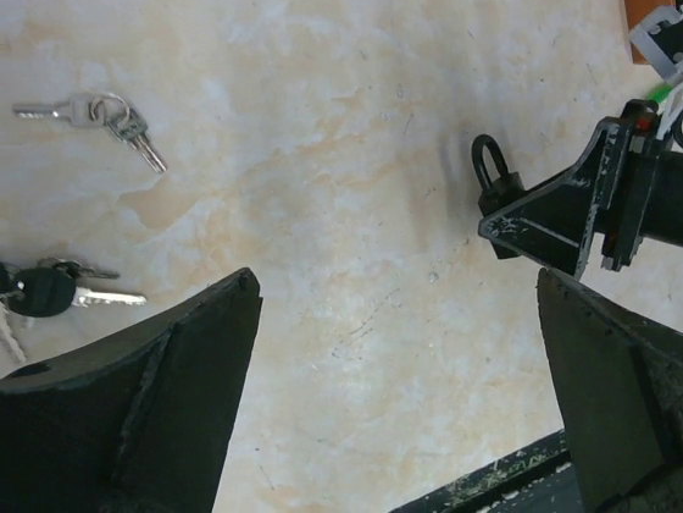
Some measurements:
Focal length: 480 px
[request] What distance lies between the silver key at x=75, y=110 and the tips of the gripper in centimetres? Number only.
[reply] 22.6
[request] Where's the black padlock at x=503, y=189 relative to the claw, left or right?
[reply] right
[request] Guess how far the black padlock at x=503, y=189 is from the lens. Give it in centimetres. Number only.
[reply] 34.4
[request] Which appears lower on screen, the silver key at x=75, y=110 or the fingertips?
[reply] the fingertips
